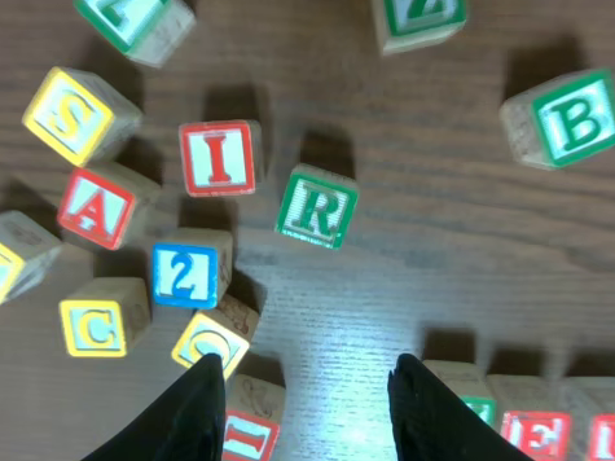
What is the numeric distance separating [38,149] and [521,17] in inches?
9.34

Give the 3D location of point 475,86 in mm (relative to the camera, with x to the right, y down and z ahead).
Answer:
(77, -66, 191)

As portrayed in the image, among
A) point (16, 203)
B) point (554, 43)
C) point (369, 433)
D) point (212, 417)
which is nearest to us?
point (212, 417)

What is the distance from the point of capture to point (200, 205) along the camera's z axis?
212 millimetres

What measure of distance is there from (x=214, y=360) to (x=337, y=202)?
0.103 meters

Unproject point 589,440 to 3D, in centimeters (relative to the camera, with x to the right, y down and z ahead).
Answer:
(13.4, 10.0, 20.0)

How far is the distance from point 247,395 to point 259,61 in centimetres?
16.7

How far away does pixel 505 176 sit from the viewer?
201 mm

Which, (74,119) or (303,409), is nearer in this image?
(74,119)

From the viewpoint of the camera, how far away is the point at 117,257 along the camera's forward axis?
0.222 m

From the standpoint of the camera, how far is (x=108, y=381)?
241 millimetres

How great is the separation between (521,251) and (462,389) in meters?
0.073

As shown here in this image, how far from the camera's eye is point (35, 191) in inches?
8.46

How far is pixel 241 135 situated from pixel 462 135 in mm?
103

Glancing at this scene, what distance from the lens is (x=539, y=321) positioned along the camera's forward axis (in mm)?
218

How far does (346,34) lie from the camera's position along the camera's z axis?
0.620ft

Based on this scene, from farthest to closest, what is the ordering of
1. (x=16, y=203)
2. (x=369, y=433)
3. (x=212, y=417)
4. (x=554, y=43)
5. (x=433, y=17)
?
(x=369, y=433)
(x=16, y=203)
(x=554, y=43)
(x=433, y=17)
(x=212, y=417)

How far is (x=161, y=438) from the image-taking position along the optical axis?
60mm

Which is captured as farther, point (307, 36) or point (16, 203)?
point (16, 203)

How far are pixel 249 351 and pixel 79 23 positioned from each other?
0.183 metres

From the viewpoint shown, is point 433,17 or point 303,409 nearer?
point 433,17

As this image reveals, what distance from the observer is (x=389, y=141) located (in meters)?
0.200

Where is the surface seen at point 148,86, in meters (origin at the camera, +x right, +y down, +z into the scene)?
(-0.076, -0.069, 0.199)
